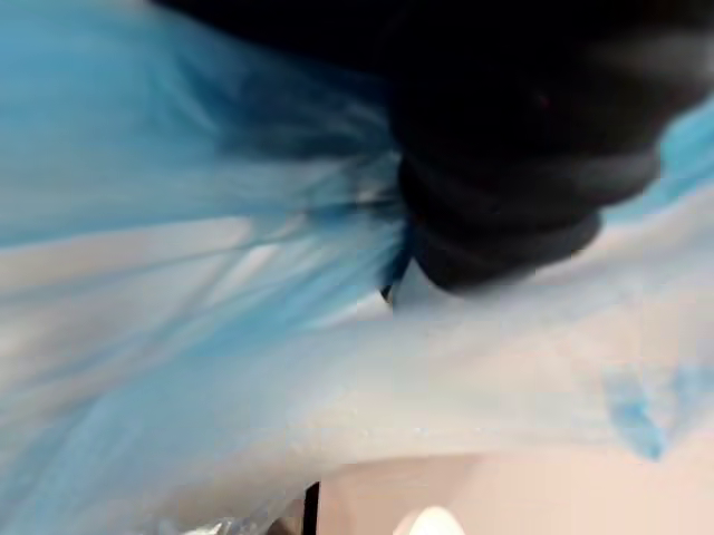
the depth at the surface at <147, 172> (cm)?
about 7.0 cm
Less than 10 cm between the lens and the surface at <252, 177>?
yes
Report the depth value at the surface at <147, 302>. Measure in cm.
about 8.5 cm
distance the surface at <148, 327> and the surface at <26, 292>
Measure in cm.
about 2.5 cm
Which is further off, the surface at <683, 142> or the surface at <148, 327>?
the surface at <683, 142>
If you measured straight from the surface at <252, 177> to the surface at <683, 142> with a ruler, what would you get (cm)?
about 17.3 cm
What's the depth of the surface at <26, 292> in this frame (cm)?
about 7.1 cm
